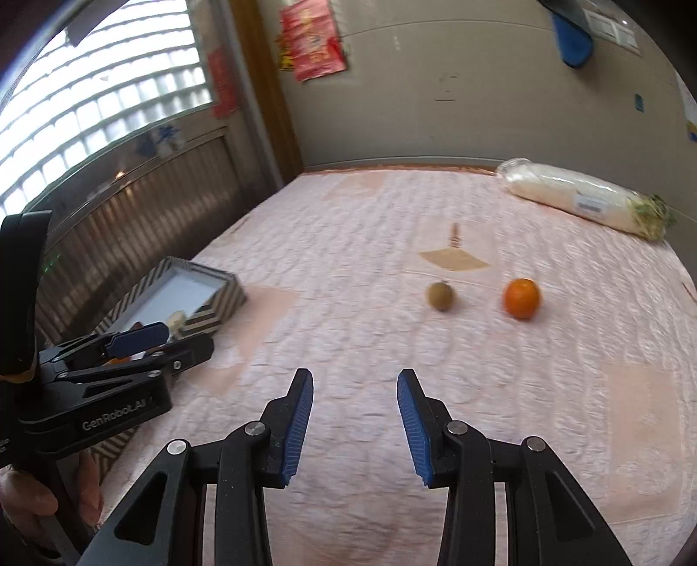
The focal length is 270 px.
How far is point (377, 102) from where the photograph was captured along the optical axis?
559mm

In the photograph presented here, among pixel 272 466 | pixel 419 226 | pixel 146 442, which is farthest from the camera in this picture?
pixel 419 226

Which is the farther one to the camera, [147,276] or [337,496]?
[147,276]

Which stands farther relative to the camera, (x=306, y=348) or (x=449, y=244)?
(x=449, y=244)

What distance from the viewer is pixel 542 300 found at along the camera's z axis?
203 mm

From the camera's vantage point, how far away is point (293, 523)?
0.399 feet

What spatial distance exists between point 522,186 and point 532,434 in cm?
36.2

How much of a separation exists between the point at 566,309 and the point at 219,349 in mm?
334

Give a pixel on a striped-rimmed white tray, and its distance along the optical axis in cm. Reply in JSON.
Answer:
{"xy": [227, 301], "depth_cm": 26.3}

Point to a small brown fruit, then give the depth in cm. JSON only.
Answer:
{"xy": [441, 296], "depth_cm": 21.1}

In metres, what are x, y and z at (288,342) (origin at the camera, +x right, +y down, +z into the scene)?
(-0.054, 0.030, 0.231)

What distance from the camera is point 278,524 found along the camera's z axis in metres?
0.121

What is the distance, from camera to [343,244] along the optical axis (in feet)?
1.092

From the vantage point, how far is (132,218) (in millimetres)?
396

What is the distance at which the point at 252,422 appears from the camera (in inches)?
3.04

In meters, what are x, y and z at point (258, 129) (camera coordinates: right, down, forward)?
(-0.266, -0.521, 0.619)

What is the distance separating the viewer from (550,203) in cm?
30.4

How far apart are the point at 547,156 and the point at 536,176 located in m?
0.330

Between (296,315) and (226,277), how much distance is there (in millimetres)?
103
